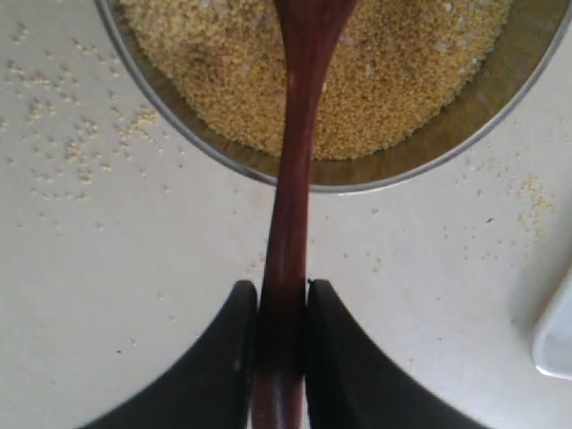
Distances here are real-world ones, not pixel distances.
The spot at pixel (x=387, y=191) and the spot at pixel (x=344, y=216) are 2.4 centimetres apart.
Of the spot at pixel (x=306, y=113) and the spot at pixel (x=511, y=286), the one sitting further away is the spot at pixel (x=511, y=286).
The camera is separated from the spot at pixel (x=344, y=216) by 21.7 centimetres.
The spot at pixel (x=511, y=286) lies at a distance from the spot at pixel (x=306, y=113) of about 20.6 centimetres.
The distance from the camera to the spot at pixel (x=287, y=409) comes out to 10.1 centimetres.
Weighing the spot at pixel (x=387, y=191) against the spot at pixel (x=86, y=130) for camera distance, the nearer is the spot at pixel (x=86, y=130).
